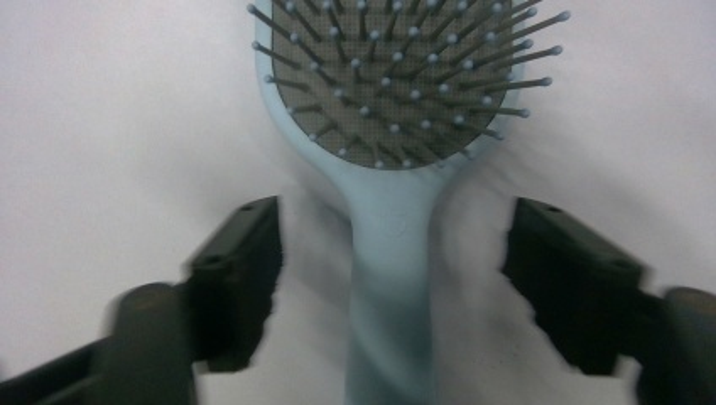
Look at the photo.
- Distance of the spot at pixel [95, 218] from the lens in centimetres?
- 11.2 centimetres
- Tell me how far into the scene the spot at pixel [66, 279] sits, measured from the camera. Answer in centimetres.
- 11.3 centimetres
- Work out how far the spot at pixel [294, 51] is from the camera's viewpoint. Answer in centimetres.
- 8.1 centimetres
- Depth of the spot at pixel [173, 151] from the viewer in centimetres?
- 11.2 centimetres
